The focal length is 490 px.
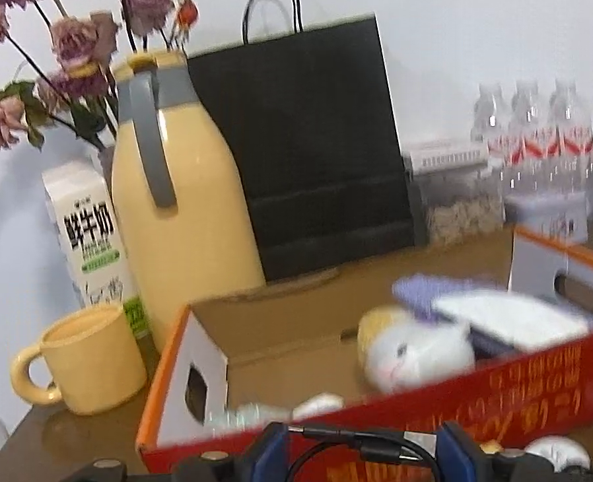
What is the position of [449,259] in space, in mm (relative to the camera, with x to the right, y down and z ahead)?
(143, 16, 449)

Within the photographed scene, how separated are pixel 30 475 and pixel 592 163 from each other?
801mm

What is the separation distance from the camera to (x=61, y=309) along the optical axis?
757mm

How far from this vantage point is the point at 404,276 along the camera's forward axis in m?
0.45

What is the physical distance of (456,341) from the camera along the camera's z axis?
27.6 cm

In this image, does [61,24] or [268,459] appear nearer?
[268,459]

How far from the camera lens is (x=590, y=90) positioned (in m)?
0.67

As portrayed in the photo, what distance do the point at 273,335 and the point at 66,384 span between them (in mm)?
205

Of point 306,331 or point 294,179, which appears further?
point 294,179

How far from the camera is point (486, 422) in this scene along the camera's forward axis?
0.23 meters

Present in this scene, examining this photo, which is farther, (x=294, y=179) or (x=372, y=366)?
(x=294, y=179)

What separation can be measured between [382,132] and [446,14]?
9.73 inches

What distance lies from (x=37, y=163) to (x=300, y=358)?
1.818 ft

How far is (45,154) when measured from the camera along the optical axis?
2.311 feet

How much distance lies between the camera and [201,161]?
0.47m

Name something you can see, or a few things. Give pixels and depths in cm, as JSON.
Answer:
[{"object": "cardboard box", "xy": [501, 393], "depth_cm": 22.9}, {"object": "soft white plush toy", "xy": [420, 356], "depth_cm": 27.0}, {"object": "yellow mug", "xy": [82, 361], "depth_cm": 41.1}, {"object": "milk carton", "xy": [92, 240], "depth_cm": 55.7}, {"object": "matte black paper bag", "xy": [315, 146], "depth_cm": 59.4}, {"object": "glossy yellow jug", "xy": [181, 202], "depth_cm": 45.8}]

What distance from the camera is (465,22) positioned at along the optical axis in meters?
0.65

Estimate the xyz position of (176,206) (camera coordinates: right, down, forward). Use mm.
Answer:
(-113, -34, 456)
